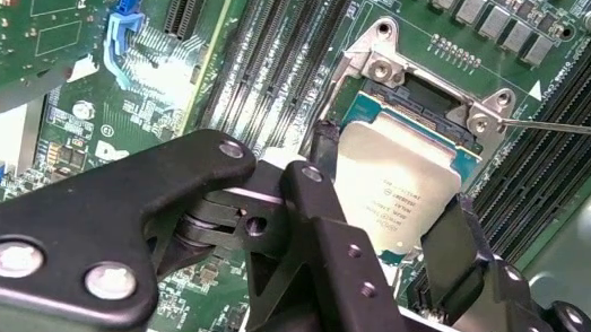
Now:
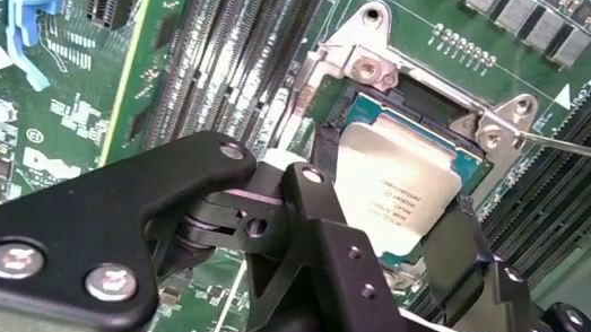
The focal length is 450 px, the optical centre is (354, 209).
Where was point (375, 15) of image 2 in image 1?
[386, 28]
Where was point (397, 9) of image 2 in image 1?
[403, 23]
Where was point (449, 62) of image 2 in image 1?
[444, 64]
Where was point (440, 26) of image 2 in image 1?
[436, 36]
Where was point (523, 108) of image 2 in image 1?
[504, 101]
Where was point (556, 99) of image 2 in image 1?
[530, 93]
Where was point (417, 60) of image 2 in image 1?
[419, 63]
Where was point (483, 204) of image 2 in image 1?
[475, 182]
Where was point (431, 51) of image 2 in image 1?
[429, 55]
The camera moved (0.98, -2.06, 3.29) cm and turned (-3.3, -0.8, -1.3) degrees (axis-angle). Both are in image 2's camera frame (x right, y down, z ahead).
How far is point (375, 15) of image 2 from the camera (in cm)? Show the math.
Match in image 1: (386, 28)
Lens distortion: small
Corrected for the turn = (386, 28) rotated by (3.3, 0.8, 1.3) degrees = (398, -2)
Disparity in x = 398 − 375 = 23 px
Pixels from centre = 398 − 354 = 44 px
Depth = (focal length × move right − pixels from centre × move ahead) / disparity = (450 × 0.98 − 44 × 3.29) / 23 = (441 − 144.76) / 23 = 296.24 / 23 = 12.9 cm
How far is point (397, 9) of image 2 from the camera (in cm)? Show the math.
Match in image 1: (403, 23)
Lens distortion: small
Corrected for the turn = (403, 23) rotated by (3.3, 0.8, 1.3) degrees = (415, -7)
Disparity in x = 415 − 397 = 18 px
Pixels from centre = 415 − 354 = 61 px
Depth = (focal length × move right − pixels from centre × move ahead) / disparity = (450 × 0.98 − 61 × 3.29) / 18 = (441 − 200.69) / 18 = 240.31 / 18 = 13.4 cm
